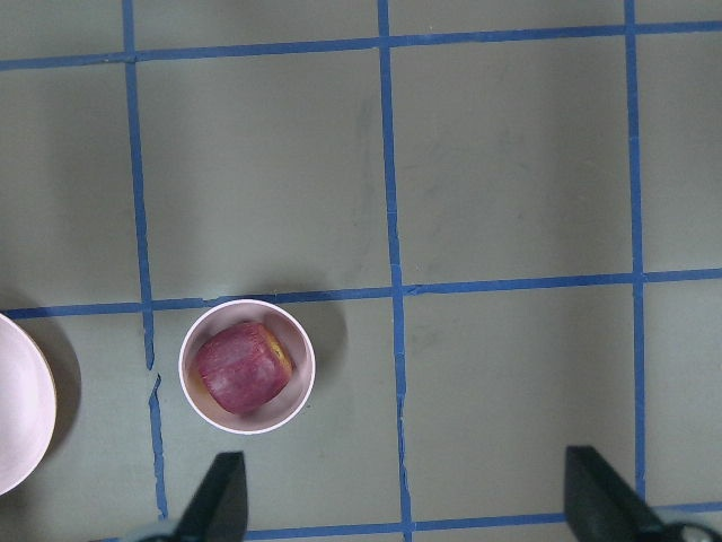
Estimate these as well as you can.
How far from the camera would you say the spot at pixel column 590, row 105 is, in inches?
Approx. 19.7 inches
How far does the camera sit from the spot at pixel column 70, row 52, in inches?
Approx. 19.4 inches
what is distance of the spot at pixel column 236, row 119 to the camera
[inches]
Approx. 19.6 inches
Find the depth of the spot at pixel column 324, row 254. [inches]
Approx. 20.0 inches
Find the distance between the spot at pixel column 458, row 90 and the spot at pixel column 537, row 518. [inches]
Approx. 16.9 inches
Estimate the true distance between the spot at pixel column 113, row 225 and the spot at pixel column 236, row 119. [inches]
Approx. 6.1 inches
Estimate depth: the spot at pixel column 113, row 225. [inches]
Approx. 19.8 inches
